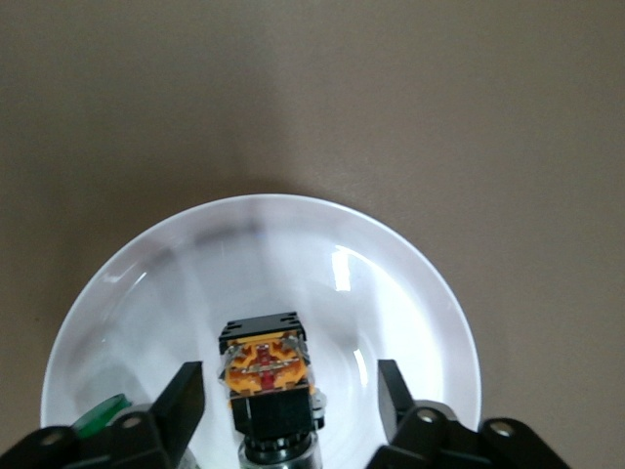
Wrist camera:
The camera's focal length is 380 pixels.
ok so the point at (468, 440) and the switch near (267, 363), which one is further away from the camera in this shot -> the switch near (267, 363)
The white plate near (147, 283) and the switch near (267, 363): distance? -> 6.2 cm
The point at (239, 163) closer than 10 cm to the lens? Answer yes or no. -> no
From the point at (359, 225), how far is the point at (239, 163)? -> 6.0 cm
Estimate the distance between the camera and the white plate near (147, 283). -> 16.0 cm
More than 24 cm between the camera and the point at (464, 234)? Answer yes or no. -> no
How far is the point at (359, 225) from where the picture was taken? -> 16.3 cm
